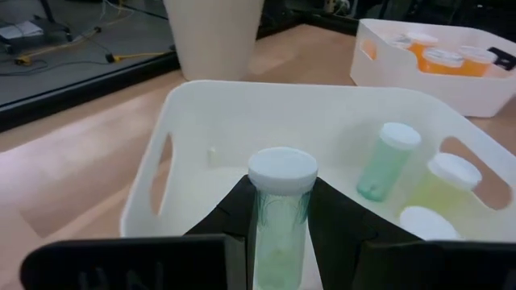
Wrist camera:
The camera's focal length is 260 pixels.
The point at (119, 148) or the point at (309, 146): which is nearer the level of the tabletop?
the point at (119, 148)
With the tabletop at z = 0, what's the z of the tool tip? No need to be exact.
around 0.08 m
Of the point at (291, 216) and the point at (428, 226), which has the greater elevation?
the point at (291, 216)
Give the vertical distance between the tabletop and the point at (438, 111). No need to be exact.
around 0.08 m
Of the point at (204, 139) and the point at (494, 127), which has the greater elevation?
the point at (204, 139)
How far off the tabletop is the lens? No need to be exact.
around 0.17 m
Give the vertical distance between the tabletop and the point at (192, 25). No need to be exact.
around 0.08 m
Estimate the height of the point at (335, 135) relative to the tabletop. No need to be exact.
around 0.04 m
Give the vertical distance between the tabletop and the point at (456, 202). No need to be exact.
around 0.05 m
